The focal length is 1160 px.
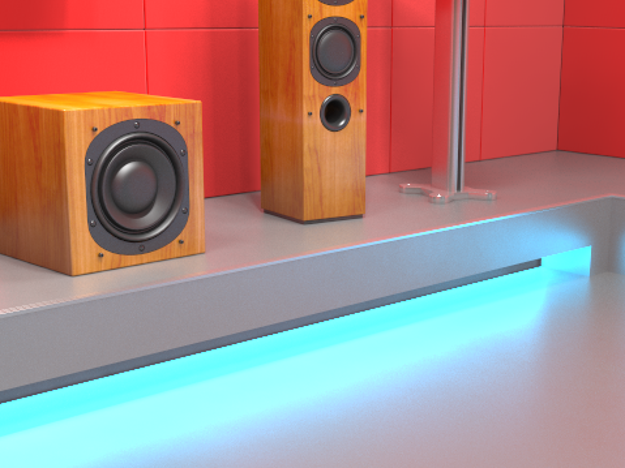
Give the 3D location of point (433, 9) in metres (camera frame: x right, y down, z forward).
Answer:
(0.43, -0.79, 4.11)

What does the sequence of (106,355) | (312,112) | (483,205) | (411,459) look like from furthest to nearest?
(483,205) → (312,112) → (106,355) → (411,459)

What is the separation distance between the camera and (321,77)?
122 inches

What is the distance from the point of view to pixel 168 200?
2.70 metres

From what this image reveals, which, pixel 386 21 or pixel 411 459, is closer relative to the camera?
pixel 411 459

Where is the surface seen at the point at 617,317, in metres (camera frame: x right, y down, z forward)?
(0.85, 0.23, 3.15)

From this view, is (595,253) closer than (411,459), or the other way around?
(411,459)

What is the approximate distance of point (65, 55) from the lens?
3.17 m

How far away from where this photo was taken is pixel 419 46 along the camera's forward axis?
13.4ft

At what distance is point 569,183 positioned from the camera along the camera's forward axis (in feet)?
12.7

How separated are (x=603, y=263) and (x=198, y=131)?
156 cm

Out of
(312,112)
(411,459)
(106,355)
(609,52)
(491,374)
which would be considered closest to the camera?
(411,459)

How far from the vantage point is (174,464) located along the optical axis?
2.16 meters

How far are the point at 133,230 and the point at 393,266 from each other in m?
0.70

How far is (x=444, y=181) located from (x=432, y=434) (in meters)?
1.41

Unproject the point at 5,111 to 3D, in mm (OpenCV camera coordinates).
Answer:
(-679, -271, 2661)

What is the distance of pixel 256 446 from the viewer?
224 centimetres

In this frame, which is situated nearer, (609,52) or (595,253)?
(595,253)

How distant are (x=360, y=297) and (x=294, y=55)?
2.21 ft

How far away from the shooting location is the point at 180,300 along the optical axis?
2.54 metres

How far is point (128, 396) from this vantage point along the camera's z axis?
2535mm

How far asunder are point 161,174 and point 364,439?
0.82 m

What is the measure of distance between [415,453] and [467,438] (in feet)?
0.43
